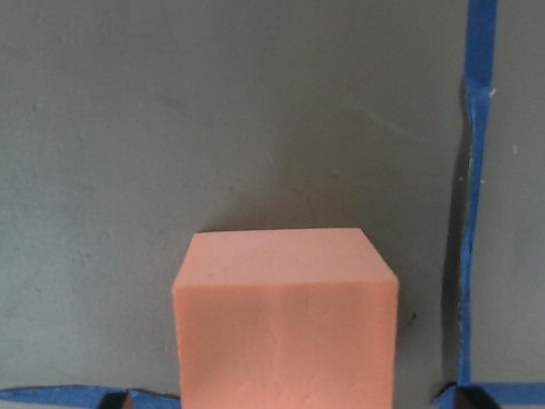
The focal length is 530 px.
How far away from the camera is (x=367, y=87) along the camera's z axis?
0.188 meters

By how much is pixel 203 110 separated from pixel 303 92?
36 millimetres

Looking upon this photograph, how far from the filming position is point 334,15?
0.183 meters

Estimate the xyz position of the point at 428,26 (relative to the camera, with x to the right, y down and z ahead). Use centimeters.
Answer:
(5.4, -6.1, 18.4)

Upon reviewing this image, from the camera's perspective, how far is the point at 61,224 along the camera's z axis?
19.6 centimetres

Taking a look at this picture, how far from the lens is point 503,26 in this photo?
185 millimetres

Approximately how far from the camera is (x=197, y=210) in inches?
7.71

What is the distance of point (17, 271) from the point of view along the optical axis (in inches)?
7.86

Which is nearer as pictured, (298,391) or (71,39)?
(298,391)

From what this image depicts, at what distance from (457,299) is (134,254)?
12.5cm

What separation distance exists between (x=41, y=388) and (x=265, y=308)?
0.408 feet

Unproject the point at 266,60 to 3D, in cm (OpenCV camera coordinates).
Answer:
(-0.2, -5.0, 18.5)

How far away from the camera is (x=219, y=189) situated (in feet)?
0.638

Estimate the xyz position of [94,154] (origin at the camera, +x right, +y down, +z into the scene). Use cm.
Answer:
(-6.5, -1.8, 19.1)

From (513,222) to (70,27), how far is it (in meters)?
0.175

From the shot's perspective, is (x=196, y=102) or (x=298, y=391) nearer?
(x=298, y=391)

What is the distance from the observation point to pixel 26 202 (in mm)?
194

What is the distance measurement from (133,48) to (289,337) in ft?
0.372

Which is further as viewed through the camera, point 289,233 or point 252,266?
point 289,233

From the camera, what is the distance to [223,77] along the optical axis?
186 millimetres
